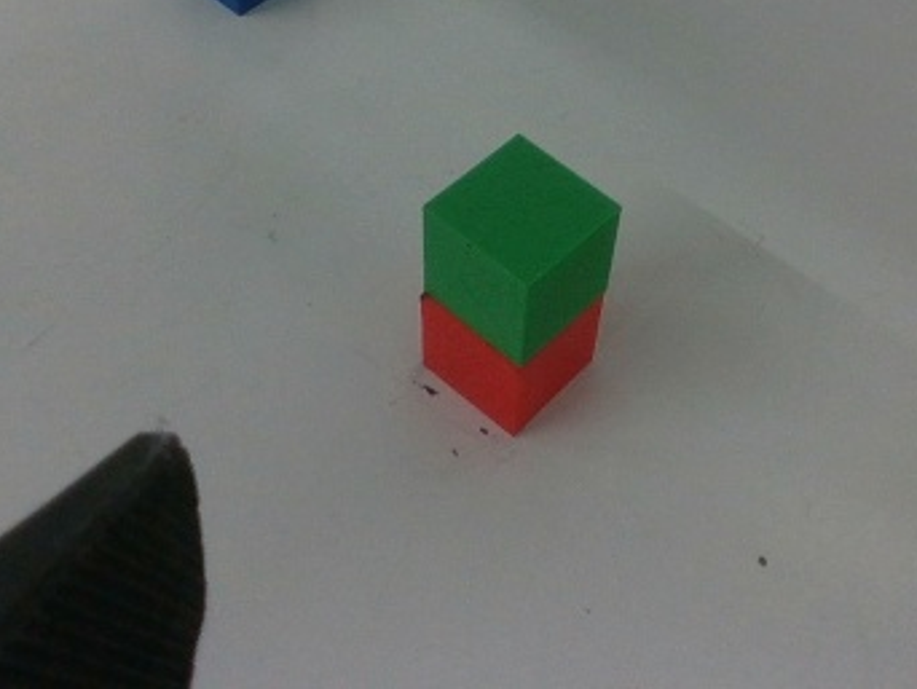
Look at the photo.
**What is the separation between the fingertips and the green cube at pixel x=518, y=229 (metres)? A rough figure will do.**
0.29 metres

